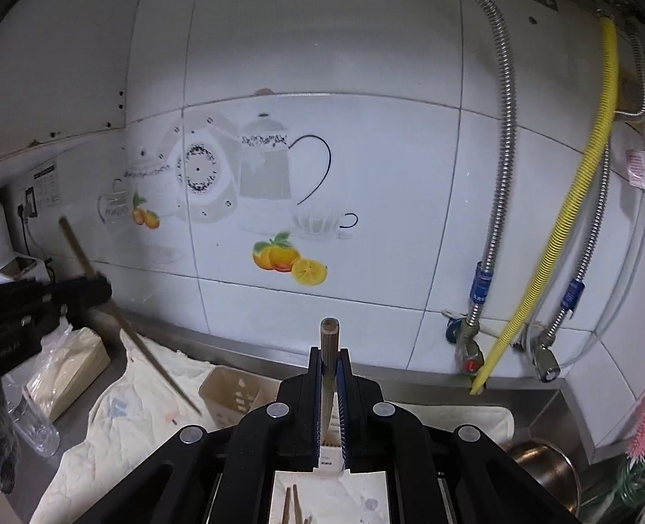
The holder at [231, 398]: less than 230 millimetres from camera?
no
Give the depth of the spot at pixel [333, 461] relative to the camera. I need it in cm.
around 29.2 centimetres
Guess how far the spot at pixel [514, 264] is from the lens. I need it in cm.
around 28.7 centimetres
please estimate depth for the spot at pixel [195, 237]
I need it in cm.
around 36.8 centimetres
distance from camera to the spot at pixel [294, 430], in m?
around 0.070 metres
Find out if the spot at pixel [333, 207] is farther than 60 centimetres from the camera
no
